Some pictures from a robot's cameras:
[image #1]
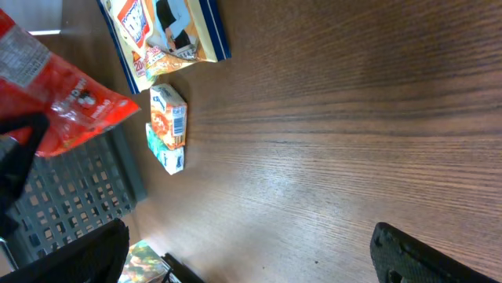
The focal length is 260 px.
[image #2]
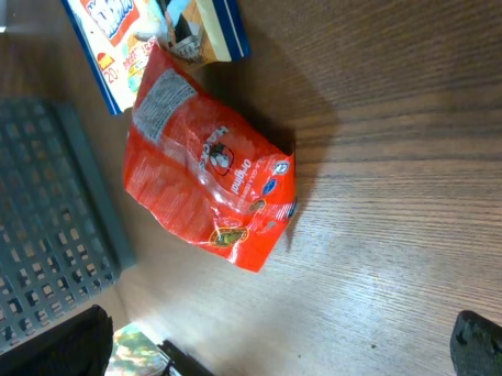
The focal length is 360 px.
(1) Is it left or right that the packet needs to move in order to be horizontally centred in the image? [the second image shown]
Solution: Right
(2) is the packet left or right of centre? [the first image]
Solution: Left
